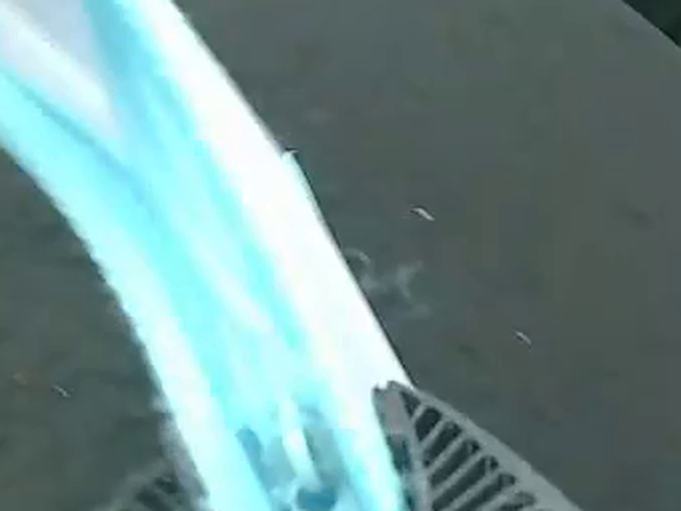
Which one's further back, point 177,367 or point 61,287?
Looks like point 61,287.
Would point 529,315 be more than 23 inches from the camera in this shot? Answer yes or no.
No.
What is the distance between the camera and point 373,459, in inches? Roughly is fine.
It's about 4 inches away.
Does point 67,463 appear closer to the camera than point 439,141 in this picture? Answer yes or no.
Yes.
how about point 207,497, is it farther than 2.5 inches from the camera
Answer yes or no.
Yes.
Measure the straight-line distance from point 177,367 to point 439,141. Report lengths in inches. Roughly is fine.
Around 11 inches.
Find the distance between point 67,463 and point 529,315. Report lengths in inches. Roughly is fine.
About 7 inches.
